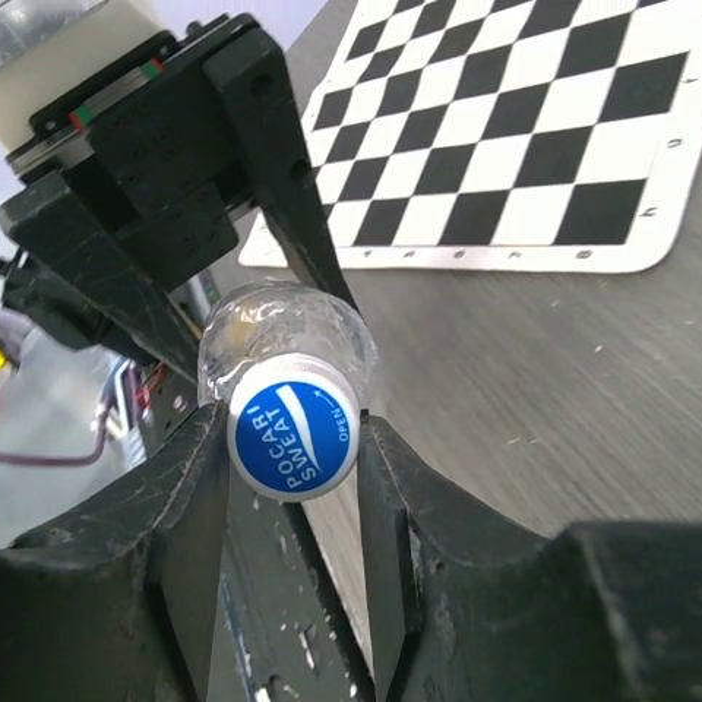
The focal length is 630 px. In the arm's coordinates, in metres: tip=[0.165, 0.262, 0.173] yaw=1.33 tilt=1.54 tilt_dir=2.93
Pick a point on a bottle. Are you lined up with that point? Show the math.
Bottle: pixel (309, 335)
Spot straight below the gripper: (293, 424)
Offset right in the image ≈ -0.003 m
Offset up in the image ≈ 0.033 m
Image right, in the arm's axes = (cos(yaw), sin(yaw)) = (cos(1.33), sin(1.33)) = (0.238, 0.971)
Image up, in the arm's axes = (-sin(yaw), cos(yaw)) = (-0.971, 0.238)
Move = offset right × image right + offset up × image up = -0.003 × (0.238, 0.971) + 0.033 × (-0.971, 0.238) = (-0.033, 0.005) m
Goal = tip + move = (0.165, 0.262) + (-0.033, 0.005) = (0.132, 0.267) m
Length of the move = √((-0.033)² + 0.005²) = 0.033 m
Lined up (within 0.02 m)? 0.033 ≥ 0.02, so no
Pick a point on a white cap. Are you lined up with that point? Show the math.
White cap: pixel (291, 438)
Spot straight below the gripper: (293, 424)
Offset right in the image ≈ 0.003 m
Offset up in the image ≈ -0.007 m
Image right, in the arm's axes = (cos(yaw), sin(yaw)) = (cos(1.33), sin(1.33)) = (0.238, 0.971)
Image up, in the arm's axes = (-sin(yaw), cos(yaw)) = (-0.971, 0.238)
Move = offset right × image right + offset up × image up = 0.003 × (0.238, 0.971) + (-0.007) × (-0.971, 0.238) = (0.008, 0.001) m
Goal = tip + move = (0.165, 0.262) + (0.008, 0.001) = (0.173, 0.263) m
Length of the move = √(0.008² + 0.001²) = 0.008 m
Lined up (within 0.02 m)? 0.008 < 0.02, so yes
